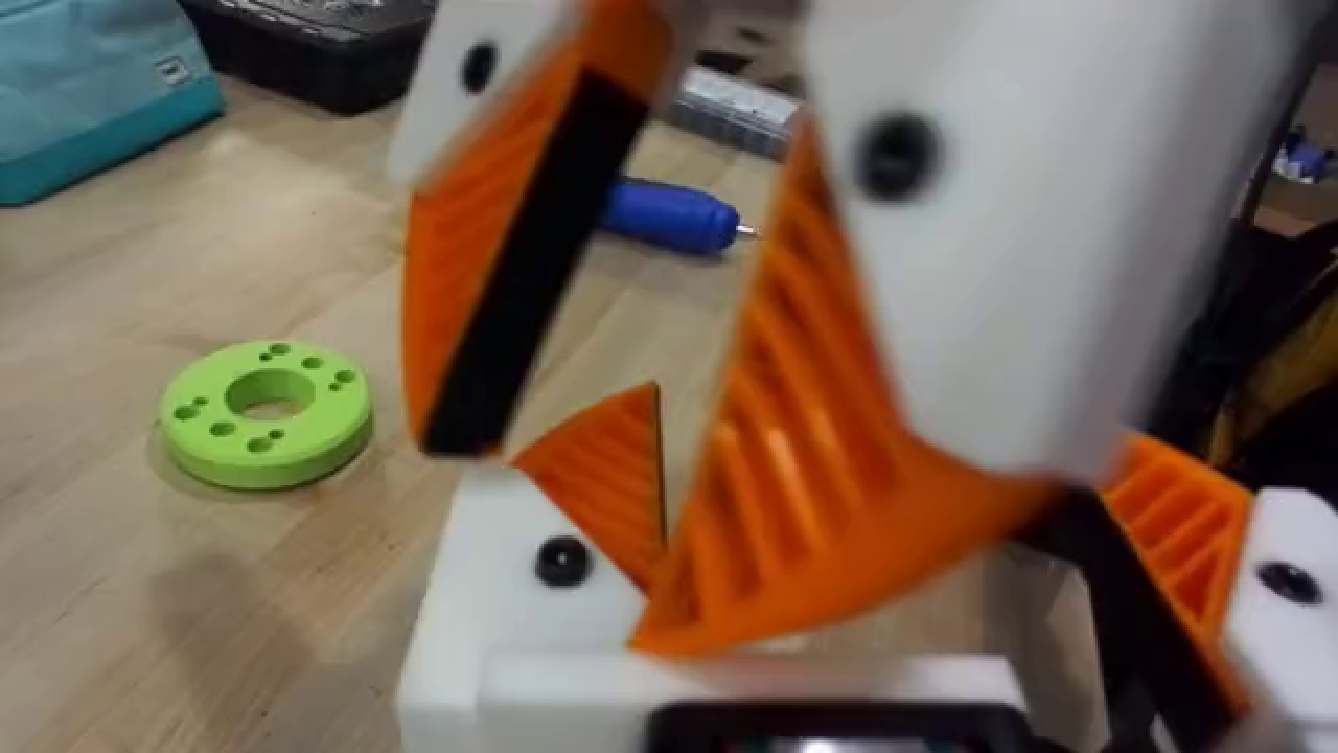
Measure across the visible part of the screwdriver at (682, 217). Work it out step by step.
True size ≈ 4.9 cm
Edges: (673, 250), (691, 188)
Apparent size = √((691 − 673)² + (250 − 188)²) = 65 px
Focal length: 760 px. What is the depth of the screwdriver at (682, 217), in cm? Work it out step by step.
Distance = focal length × true size ÷ apparent size = 760 × 4.9 ÷ 65 = 57.3 cm
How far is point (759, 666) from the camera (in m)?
0.10
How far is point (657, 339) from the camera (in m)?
0.50
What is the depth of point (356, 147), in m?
0.62
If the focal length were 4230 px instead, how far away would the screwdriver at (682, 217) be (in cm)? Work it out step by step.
Distance = focal length × true size ÷ apparent size = 4230 × 4.9 ÷ 65 = 318.9 cm
